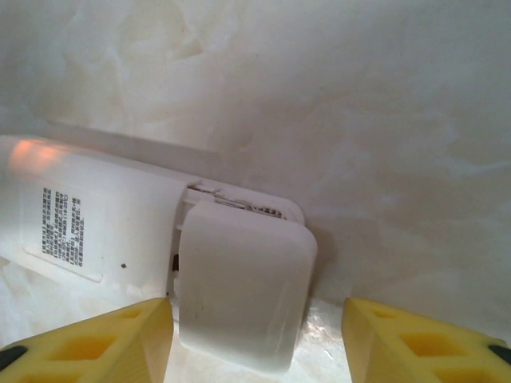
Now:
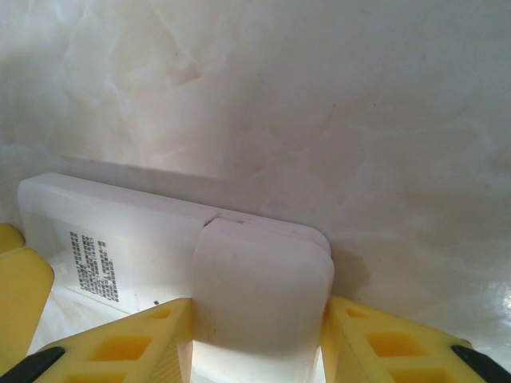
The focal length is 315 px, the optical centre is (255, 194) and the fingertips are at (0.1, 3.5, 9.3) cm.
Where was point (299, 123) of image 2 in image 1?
[288, 103]
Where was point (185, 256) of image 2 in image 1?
[163, 214]
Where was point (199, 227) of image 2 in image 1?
[180, 187]
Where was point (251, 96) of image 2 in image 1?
[247, 74]
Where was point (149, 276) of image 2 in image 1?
[120, 236]
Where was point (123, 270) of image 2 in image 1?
[93, 229]
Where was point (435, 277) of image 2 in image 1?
[397, 254]
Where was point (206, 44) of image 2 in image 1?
[212, 23]
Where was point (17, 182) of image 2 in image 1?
out of view
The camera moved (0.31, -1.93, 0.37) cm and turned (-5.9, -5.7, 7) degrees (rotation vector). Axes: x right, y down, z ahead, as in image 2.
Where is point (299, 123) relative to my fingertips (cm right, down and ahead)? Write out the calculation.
In image 1: (288, 103)
Lens distortion: small
With the camera's turn undone = (288, 103) rotated by (5.9, 5.7, -7) degrees = (308, 60)
Parallax in y = 60 - 123 = -63 px
Pixels from centre = 60 - 194 = -134 px
Depth = (focal length × move down - pixels from centre × move ahead) / parallax = (315 × (-1.93) - (-134) × 0.37) / (-63) = (-607.95 - (-49.58)) / (-63) = -558.37 / (-63) = 8.9 cm
Right of the camera = (x - centre x) × depth / focal length = (299 - 255) × 8.9 / 315 = 1.2 cm
Down from the camera = (y - centre y) × depth / focal length = (123 - 194) × 8.9 / 315 = -2.0 cm
From the fingertips = (right, down, depth) - fingertips = (1.2, -2.0, 8.9) - (0.1, 3.5, 9.3) = (1.1, -5.5, -0.4) cm
Between the fingers? no
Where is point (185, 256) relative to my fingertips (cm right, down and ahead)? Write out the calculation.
In image 1: (163, 214)
Lens distortion: small
With the camera's turn undone = (163, 214) rotated by (5.9, 5.7, -7) degrees = (197, 190)
Parallax in y = 190 - 256 = -66 px
Pixels from centre = 190 - 194 = -4 px
Depth = (focal length × move down - pixels from centre × move ahead) / parallax = (315 × (-1.93) - (-4) × 0.37) / (-66) = (-607.95 - (-1.48)) / (-66) = -606.47 / (-66) = 9.2 cm
Right of the camera = (x - centre x) × depth / focal length = (185 - 255) × 9.2 / 315 = -2.0 cm
Down from the camera = (y - centre y) × depth / focal length = (256 - 194) × 9.2 / 315 = 1.8 cm
From the fingertips = (right, down, depth) - fingertips = (-2.0, 1.8, 9.2) - (0.1, 3.5, 9.3) = (-2.1, -1.7, -0.1) cm
Between the fingers? maybe
